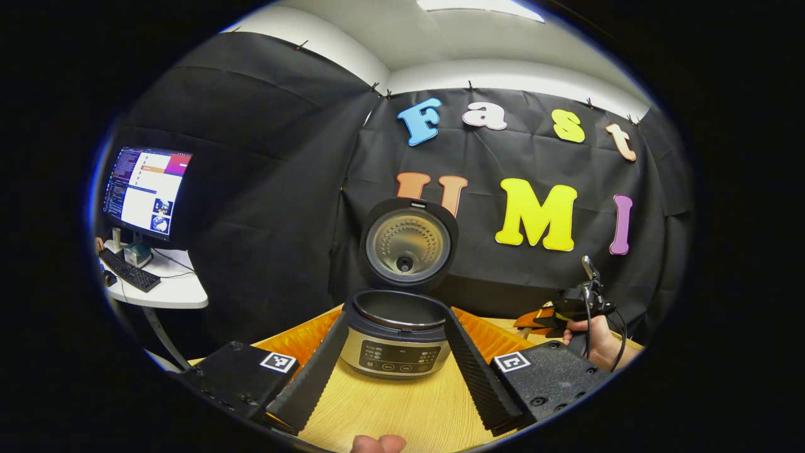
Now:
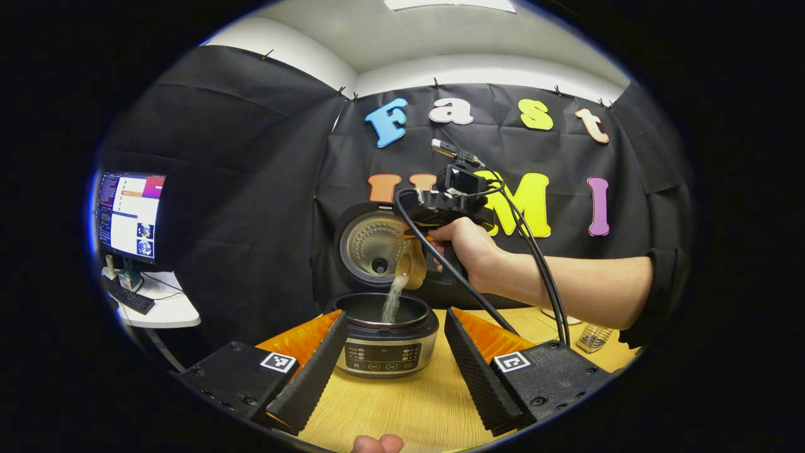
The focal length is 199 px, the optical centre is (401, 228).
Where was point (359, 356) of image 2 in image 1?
[375, 355]
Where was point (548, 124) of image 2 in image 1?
[580, 137]
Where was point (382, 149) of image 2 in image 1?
[413, 147]
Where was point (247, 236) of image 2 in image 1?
[268, 222]
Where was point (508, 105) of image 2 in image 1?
[542, 114]
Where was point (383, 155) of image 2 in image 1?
[413, 154]
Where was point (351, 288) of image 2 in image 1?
[369, 284]
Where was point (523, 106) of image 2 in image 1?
[556, 116]
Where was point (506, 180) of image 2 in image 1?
[535, 190]
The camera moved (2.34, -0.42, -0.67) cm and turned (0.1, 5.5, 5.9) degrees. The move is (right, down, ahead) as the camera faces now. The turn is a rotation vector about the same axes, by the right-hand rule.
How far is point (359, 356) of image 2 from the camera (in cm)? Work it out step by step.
Match in image 1: (375, 355)
Lens distortion: too large to triangulate
Depth by eye ≈ 22.4 cm
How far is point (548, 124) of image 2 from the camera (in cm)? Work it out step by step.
Match in image 1: (580, 137)
Lens distortion: too large to triangulate
Depth by eye ≈ 62.7 cm
